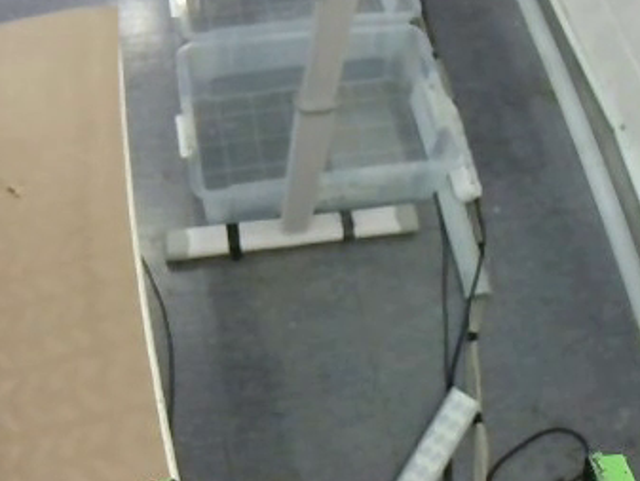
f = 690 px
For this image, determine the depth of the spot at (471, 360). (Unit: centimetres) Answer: Approx. 129 cm.
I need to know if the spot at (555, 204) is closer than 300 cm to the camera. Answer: Yes.
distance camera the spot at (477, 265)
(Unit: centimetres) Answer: Approx. 138 cm.
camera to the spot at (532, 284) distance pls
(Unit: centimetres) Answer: Approx. 138 cm.
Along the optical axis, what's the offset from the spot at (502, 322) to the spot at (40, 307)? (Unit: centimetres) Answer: Approx. -97 cm.
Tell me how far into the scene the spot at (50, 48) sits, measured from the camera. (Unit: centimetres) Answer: Approx. 44 cm.
